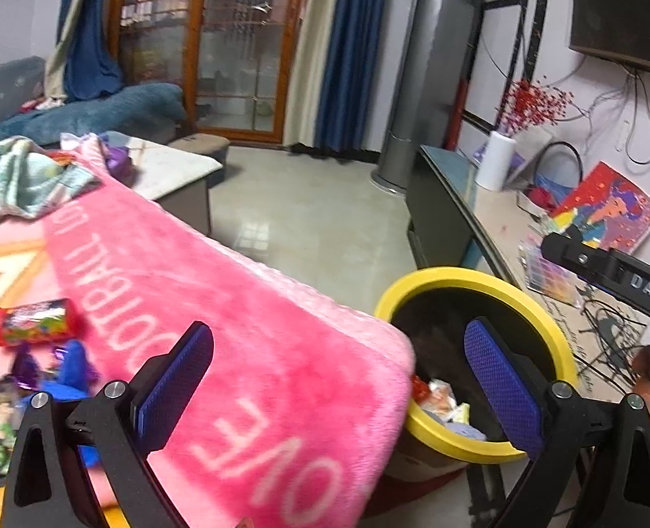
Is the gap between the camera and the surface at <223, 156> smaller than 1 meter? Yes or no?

no

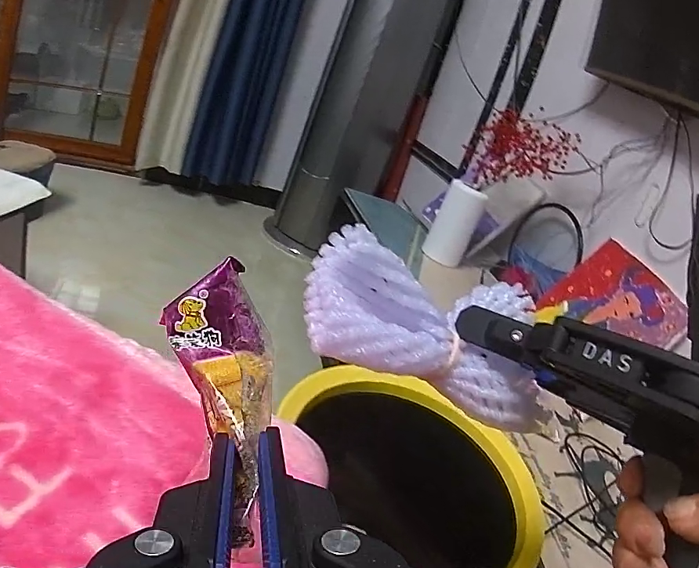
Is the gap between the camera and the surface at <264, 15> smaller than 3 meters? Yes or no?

yes

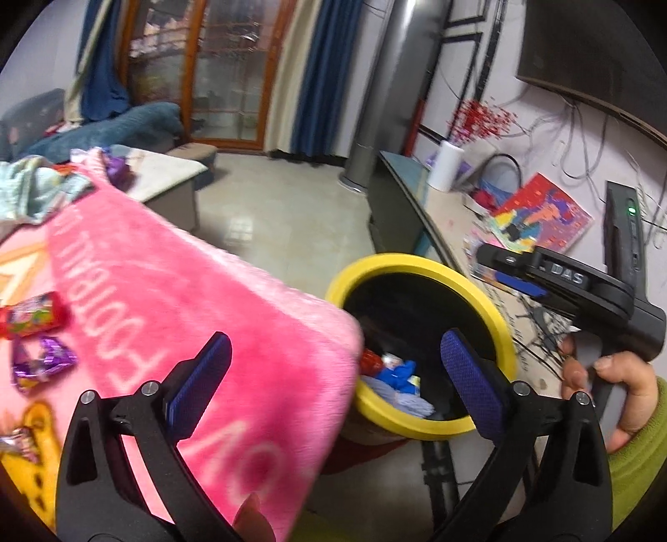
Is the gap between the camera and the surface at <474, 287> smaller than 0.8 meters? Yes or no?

yes

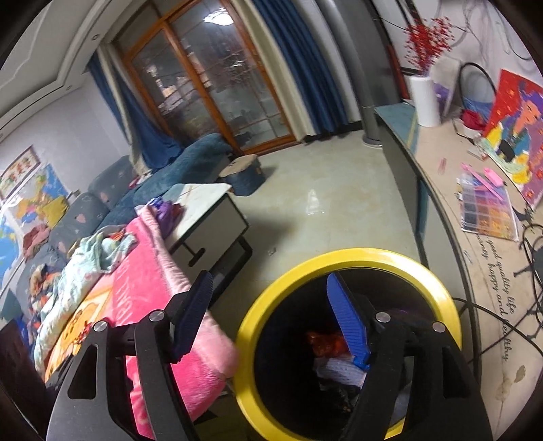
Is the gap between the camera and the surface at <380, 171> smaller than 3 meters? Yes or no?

yes

